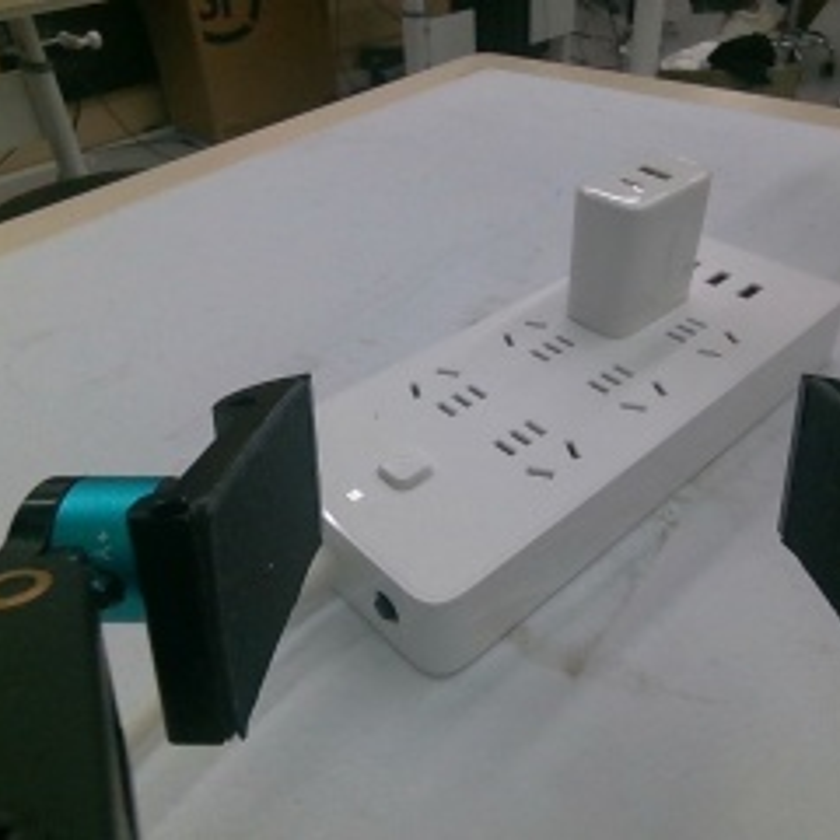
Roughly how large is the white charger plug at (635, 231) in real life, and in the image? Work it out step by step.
Actual span ≈ 6.2 cm
Opposite edges: (614, 337), (650, 159)
Apparent span = √((650 - 614)² + (337 - 159)²) = 182 px
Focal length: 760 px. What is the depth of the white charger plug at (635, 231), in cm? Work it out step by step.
Distance = focal length × actual span / apparent span = 760 × 6.2 / 182 = 25.9 cm
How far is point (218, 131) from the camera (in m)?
2.56
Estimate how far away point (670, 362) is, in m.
0.25
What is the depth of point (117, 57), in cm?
242.2
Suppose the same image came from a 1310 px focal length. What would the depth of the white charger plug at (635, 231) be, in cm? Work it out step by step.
Distance = focal length × actual span / apparent span = 1310 × 6.2 / 182 = 44.6 cm
